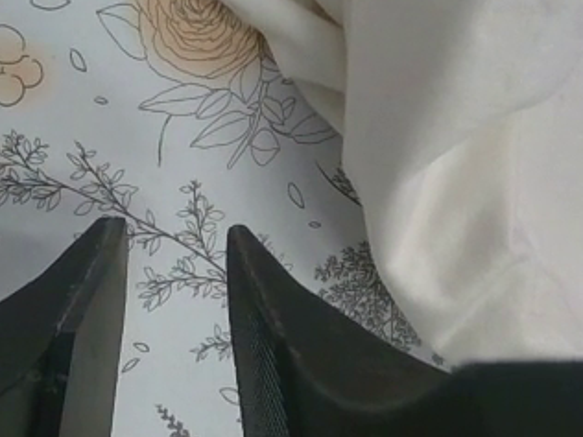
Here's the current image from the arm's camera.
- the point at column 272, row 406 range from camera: 0.080 m
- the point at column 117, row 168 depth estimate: 0.172 m
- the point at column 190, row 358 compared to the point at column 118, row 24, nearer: the point at column 118, row 24
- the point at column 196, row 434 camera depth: 0.205 m
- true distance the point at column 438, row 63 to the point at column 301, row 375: 0.089 m
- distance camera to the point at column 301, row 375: 0.075 m
